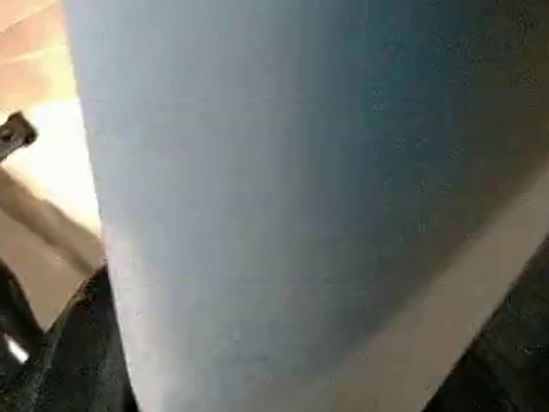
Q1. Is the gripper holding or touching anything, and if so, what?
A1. can't tell from this view

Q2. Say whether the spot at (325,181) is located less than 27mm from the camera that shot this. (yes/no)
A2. no

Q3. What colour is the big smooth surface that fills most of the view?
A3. mostly grey-blue

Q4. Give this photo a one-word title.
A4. Closeup

